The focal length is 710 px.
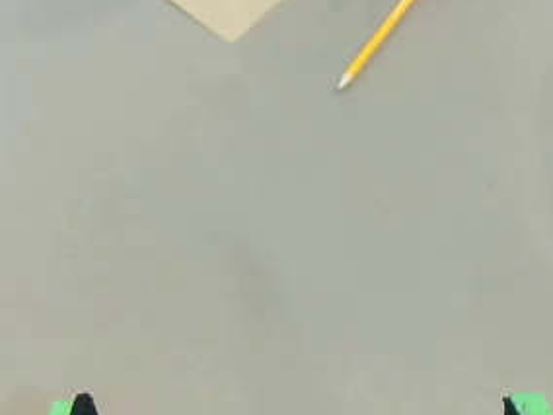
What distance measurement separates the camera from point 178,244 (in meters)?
0.522

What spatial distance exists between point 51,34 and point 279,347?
0.346 meters

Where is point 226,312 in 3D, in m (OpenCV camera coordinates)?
(-0.036, 0.075, 0.501)

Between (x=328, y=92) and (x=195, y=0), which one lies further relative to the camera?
(x=195, y=0)

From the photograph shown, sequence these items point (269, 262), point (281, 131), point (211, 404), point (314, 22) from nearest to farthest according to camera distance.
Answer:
point (211, 404) → point (269, 262) → point (281, 131) → point (314, 22)

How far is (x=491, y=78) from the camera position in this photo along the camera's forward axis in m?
0.563

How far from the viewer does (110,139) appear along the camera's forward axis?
1.833 feet

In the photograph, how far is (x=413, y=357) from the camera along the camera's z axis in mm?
481

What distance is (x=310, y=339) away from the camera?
1.608 feet

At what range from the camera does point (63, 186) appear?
0.545m

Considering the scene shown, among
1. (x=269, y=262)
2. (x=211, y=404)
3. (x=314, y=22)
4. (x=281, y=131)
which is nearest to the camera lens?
(x=211, y=404)

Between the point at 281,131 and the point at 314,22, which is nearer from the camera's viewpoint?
the point at 281,131

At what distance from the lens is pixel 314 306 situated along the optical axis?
19.64 inches

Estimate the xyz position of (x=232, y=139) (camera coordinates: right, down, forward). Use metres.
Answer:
(-0.035, -0.053, 0.553)

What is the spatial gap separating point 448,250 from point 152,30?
312 mm

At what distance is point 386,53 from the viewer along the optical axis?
0.576 meters

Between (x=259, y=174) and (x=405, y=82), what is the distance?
0.467ft

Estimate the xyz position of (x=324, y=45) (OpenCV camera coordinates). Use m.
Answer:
(0.039, -0.135, 0.582)

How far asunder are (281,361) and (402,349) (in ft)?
0.278

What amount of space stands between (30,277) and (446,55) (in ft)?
1.249

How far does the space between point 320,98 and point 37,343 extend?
0.951ft

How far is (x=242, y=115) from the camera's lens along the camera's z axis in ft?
1.840

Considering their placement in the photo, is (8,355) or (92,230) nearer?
(8,355)
